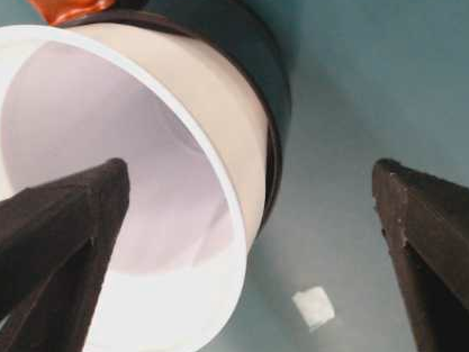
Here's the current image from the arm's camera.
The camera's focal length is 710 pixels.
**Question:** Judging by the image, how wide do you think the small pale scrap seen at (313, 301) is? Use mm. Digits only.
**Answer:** 12

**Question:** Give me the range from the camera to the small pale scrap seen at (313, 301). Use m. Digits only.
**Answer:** 0.260

